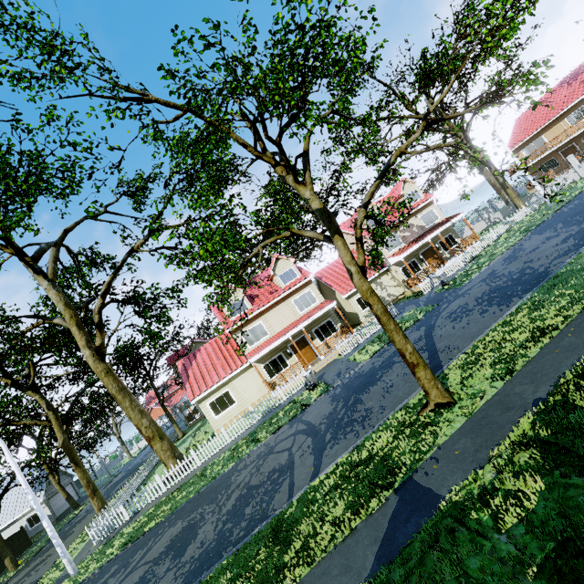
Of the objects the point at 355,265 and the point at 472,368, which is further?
the point at 472,368

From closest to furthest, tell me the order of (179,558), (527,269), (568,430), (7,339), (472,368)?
(568,430), (472,368), (179,558), (527,269), (7,339)

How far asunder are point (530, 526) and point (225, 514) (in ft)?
31.5

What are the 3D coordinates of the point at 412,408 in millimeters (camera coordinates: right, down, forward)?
(3685, 3545, 8898)

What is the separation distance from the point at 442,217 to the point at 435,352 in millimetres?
21413

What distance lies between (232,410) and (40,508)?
1158 cm

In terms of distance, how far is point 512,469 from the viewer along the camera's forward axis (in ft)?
16.2

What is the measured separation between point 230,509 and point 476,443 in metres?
8.74

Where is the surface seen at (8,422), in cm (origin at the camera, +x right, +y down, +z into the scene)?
(-2171, 1003, 2238)

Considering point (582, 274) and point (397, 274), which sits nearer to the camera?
point (582, 274)

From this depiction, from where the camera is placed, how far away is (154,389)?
3400cm

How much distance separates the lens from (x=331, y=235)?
8.25m

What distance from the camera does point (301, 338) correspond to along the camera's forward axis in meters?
24.0

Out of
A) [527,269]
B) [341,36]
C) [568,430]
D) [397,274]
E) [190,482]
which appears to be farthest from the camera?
[397,274]

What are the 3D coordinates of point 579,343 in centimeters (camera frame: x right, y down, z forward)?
(671, 120, 681)

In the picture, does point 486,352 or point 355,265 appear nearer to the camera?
point 355,265

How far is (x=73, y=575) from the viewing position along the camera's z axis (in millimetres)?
13680

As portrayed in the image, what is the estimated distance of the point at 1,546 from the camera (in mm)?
24516

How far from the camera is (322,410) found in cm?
1384

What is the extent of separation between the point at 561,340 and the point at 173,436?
39.6 meters

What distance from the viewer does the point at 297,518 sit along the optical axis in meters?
7.45

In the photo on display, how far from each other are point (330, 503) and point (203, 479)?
1085 cm

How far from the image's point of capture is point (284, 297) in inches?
963
